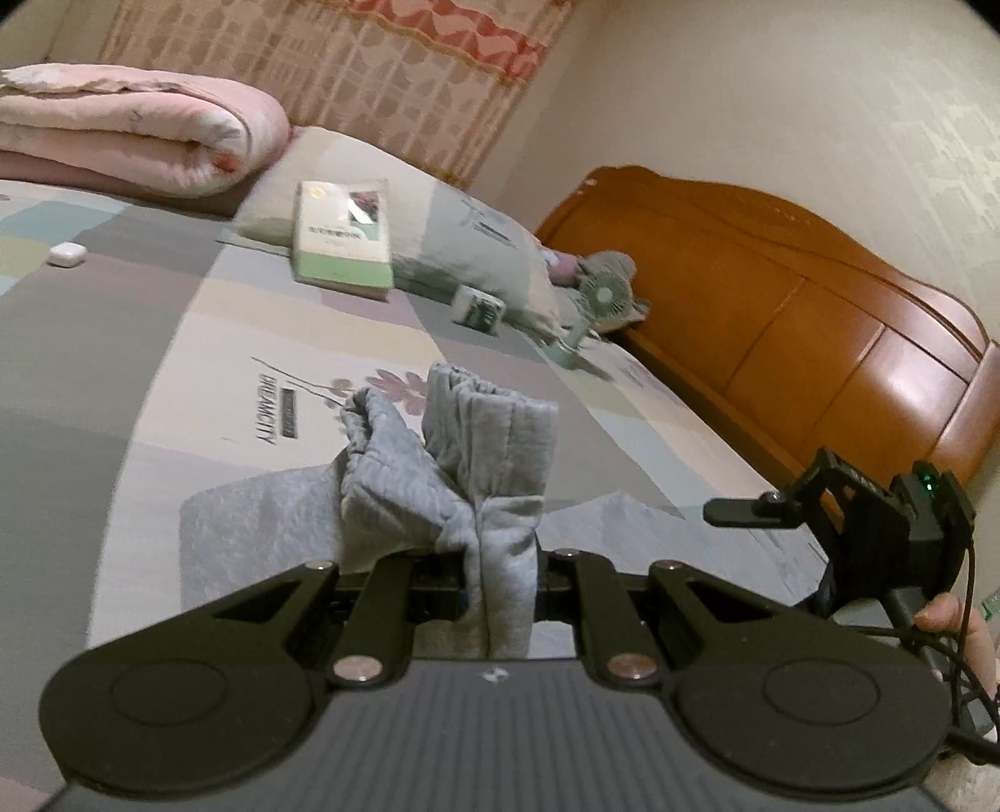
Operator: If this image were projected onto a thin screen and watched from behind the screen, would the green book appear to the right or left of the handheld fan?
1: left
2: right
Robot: 2
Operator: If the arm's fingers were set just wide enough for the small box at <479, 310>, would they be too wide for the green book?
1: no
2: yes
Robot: 1
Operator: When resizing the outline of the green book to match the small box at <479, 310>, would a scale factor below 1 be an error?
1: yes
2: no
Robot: 2
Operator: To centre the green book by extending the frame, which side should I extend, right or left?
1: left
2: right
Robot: 1
